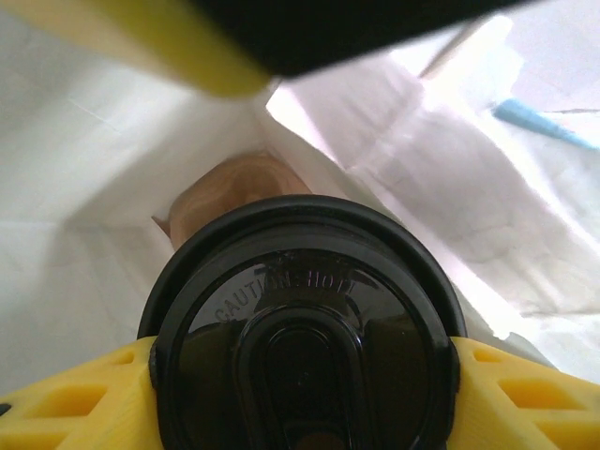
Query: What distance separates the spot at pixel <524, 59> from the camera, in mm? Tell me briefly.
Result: 368 millimetres from the camera.
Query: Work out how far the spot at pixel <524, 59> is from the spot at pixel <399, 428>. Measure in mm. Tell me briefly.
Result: Just about 411 millimetres.
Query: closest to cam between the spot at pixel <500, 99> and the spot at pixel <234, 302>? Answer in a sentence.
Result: The closer one is the spot at pixel <234, 302>.
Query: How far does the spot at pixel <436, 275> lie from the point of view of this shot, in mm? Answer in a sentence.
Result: It's 98 millimetres away.
